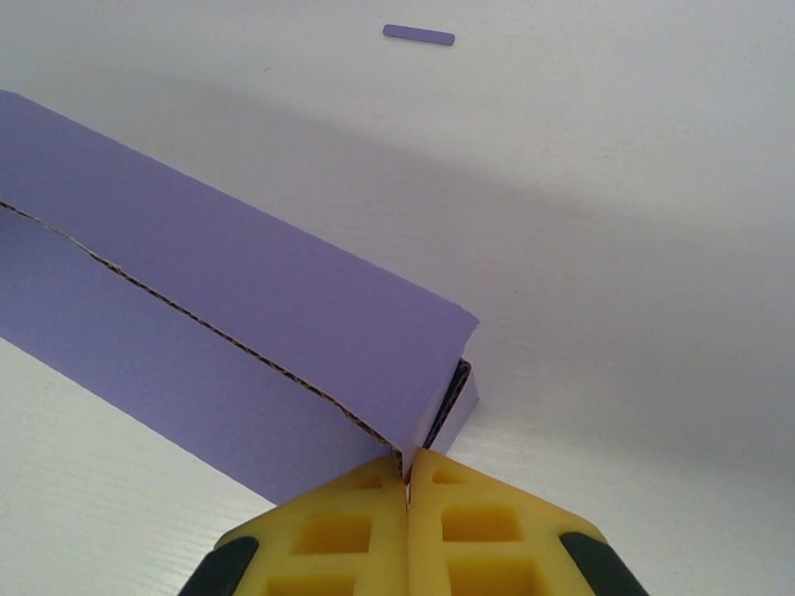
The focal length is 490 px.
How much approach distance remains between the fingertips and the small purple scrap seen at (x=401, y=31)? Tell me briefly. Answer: Still 198 mm.
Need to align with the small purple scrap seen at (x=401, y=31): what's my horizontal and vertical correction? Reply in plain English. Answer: 1 mm to the left and 86 mm up in the gripper's frame.
